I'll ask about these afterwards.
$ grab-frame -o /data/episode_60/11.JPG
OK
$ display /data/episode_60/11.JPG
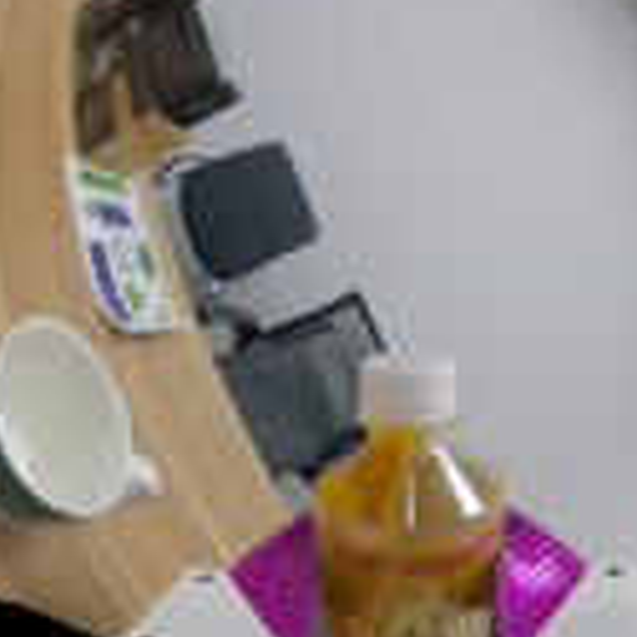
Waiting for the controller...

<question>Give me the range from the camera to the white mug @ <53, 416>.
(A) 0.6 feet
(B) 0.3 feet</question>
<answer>(A)</answer>
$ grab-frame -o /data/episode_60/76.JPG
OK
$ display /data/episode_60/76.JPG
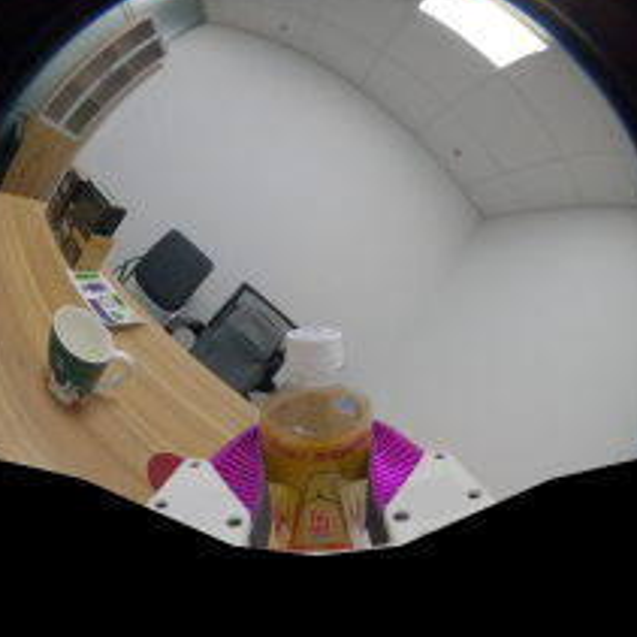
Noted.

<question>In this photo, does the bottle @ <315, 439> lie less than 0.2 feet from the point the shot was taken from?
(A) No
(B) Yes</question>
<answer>(A)</answer>
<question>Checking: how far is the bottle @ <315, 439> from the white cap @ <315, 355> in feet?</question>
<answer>0.1 feet</answer>
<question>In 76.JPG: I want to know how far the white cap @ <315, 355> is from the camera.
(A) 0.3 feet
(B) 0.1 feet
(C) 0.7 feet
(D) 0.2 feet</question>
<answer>(A)</answer>
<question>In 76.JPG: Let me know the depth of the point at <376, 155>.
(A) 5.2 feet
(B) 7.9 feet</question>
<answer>(A)</answer>
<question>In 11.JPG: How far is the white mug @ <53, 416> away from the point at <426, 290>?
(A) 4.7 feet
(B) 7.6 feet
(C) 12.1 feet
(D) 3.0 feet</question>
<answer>(A)</answer>
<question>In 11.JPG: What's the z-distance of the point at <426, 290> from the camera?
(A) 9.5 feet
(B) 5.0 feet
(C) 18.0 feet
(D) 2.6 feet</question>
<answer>(B)</answer>
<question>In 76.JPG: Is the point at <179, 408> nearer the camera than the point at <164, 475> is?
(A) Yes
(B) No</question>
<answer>(B)</answer>
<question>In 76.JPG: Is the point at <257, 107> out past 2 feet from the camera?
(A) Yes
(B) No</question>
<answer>(A)</answer>
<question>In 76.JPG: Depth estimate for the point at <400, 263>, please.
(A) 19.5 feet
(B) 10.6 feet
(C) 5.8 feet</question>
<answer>(C)</answer>
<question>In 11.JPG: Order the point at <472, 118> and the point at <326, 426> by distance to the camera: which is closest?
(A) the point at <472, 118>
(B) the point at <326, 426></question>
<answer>(B)</answer>
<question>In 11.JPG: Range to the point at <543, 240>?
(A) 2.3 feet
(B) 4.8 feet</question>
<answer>(B)</answer>
